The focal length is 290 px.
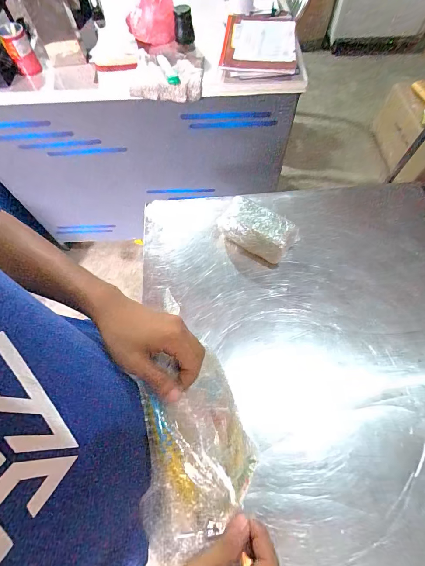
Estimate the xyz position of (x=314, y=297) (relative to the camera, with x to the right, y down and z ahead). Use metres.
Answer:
(0.230, 0.033, 0.649)

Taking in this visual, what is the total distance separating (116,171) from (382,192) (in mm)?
941

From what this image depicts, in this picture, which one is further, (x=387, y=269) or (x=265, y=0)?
(x=265, y=0)

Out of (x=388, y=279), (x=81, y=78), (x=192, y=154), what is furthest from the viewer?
(x=192, y=154)

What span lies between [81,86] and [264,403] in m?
0.98

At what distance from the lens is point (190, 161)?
110.7cm

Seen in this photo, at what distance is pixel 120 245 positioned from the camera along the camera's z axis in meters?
1.61

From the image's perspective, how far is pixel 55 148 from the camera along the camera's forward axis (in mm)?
1051

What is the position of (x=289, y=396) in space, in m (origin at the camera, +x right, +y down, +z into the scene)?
(0.153, 0.227, 0.575)

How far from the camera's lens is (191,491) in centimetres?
31.7

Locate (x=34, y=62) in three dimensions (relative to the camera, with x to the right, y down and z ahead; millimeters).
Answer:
(-529, -658, 858)

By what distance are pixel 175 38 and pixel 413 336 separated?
1.06 m

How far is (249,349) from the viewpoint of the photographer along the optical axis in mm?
615

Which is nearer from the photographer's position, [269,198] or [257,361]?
[257,361]

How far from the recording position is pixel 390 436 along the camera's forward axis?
1.696ft

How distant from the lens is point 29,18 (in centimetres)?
90.6

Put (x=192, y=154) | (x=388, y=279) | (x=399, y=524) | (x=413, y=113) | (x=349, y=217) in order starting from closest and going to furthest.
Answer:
(x=399, y=524) < (x=388, y=279) < (x=349, y=217) < (x=192, y=154) < (x=413, y=113)

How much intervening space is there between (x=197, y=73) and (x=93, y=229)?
0.90m

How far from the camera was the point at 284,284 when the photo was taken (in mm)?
663

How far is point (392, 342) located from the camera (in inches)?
23.35

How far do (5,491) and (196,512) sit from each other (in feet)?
0.74

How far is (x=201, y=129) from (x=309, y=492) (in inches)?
40.42

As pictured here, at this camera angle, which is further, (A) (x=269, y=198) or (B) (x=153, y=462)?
(A) (x=269, y=198)
